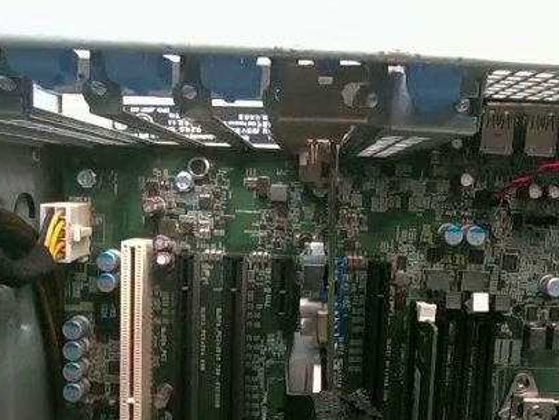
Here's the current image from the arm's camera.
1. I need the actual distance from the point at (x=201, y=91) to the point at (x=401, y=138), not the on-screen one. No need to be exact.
roughly 5 centimetres
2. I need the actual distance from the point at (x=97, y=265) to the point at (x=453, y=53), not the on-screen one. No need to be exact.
roughly 19 centimetres
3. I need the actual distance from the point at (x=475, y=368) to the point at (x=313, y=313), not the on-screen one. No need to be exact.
roughly 10 centimetres
